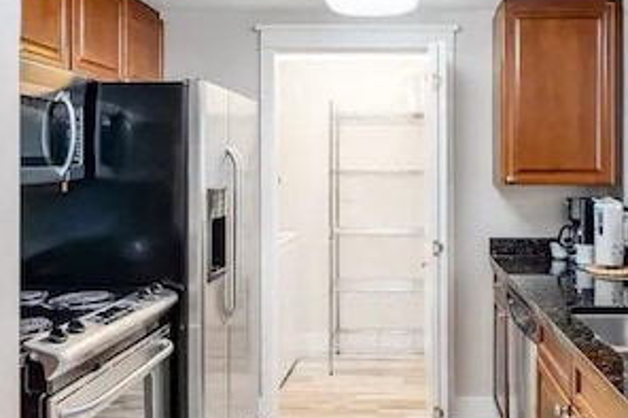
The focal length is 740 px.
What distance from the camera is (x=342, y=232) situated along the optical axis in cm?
526

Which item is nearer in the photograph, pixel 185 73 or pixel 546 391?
pixel 546 391

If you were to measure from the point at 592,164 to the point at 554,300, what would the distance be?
1.09m

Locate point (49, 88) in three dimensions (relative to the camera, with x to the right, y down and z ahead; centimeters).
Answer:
(-83, -39, 243)

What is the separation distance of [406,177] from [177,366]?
8.84ft

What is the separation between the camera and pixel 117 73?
11.1ft

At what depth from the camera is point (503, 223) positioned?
3.77 m

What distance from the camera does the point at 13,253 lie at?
150 centimetres

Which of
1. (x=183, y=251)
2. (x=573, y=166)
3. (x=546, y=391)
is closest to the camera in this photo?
(x=546, y=391)

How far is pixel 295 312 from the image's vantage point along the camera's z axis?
5.07m

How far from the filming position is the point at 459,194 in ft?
12.5

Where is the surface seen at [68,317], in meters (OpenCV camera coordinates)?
(-0.73, 0.32, 2.34)

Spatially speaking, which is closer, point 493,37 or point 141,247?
point 141,247

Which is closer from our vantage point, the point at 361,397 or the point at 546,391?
the point at 546,391

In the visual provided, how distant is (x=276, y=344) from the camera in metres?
4.11

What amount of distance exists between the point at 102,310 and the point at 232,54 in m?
1.89

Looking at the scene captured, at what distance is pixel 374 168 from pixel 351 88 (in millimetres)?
591

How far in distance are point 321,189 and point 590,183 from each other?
226 cm

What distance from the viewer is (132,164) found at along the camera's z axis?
286cm

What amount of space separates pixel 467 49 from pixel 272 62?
103 centimetres

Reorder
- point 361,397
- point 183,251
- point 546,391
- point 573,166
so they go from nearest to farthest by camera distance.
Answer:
point 546,391, point 183,251, point 573,166, point 361,397

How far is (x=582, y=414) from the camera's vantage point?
192 centimetres

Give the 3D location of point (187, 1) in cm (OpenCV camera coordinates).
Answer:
(-61, -103, 368)
